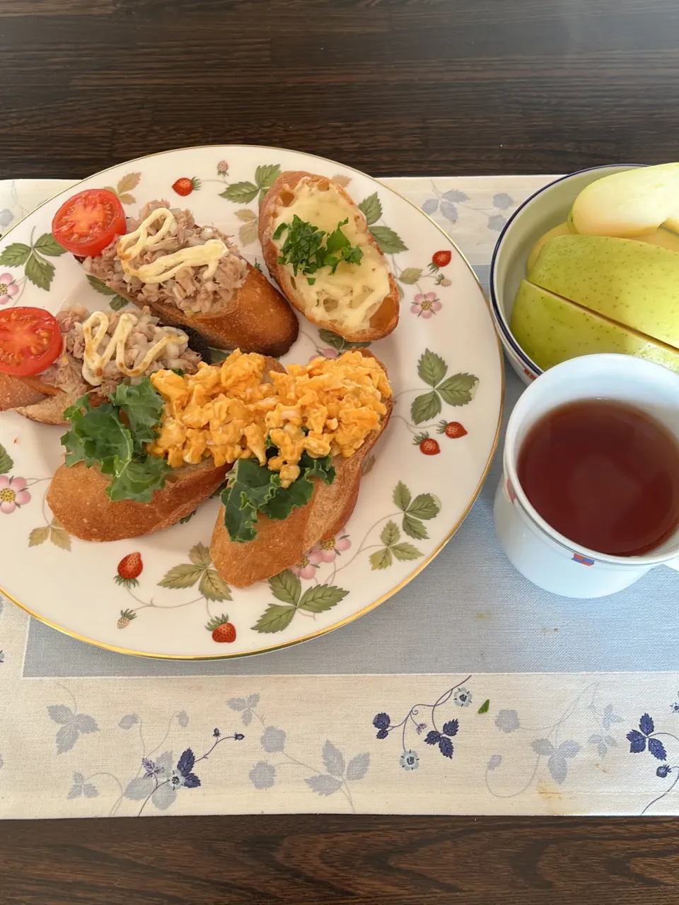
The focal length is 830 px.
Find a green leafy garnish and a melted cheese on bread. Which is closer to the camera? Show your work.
Green leafy garnish: pixel (119, 440), depth ≈ 37.8 cm
Melted cheese on bread: pixel (348, 278), depth ≈ 43.3 cm
Comparison: 37.8 < 43.3
Answer: green leafy garnish
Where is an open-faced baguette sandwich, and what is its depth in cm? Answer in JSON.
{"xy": [276, 449], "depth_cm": 37.8}
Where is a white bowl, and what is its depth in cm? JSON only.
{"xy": [520, 249], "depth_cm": 41.1}
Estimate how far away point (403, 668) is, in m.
0.37
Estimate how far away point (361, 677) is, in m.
0.37
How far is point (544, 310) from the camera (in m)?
0.37
